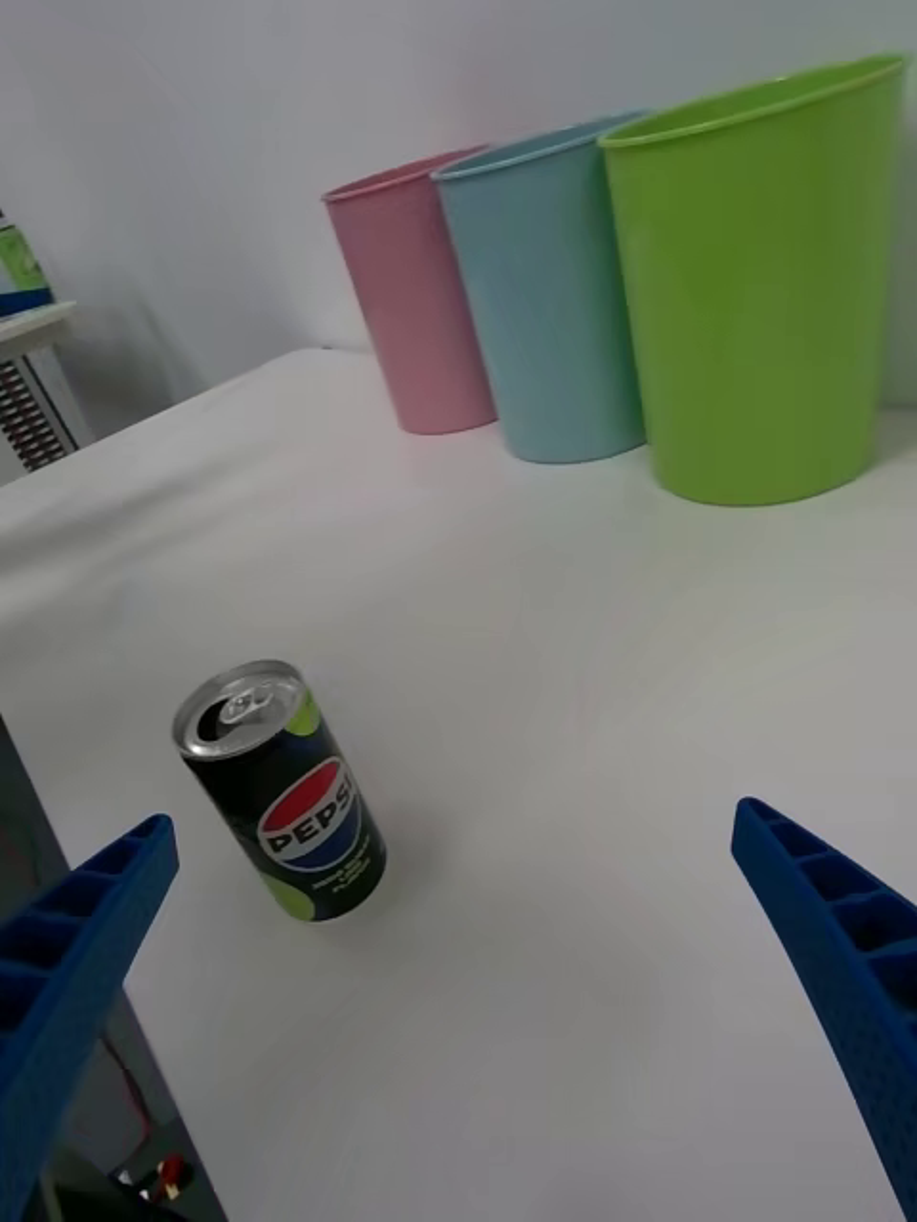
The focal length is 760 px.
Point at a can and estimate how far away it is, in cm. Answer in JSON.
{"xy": [283, 789], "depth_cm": 27.1}
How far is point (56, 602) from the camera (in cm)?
64.5
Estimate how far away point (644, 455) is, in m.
0.586
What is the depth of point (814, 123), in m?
0.358
